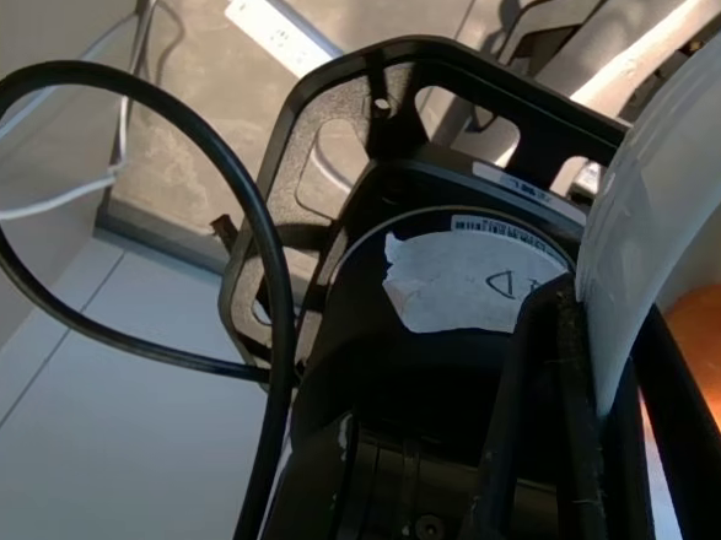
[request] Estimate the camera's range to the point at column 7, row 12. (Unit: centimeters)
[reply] About 76 cm.
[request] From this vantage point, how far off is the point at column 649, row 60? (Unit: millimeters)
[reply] About 796 mm.
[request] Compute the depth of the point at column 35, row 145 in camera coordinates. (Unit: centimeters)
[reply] About 92 cm.
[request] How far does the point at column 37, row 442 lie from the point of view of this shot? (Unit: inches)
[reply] About 41 in.
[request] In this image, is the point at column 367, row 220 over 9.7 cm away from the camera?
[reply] Yes.
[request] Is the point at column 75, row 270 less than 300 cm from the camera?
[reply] Yes.
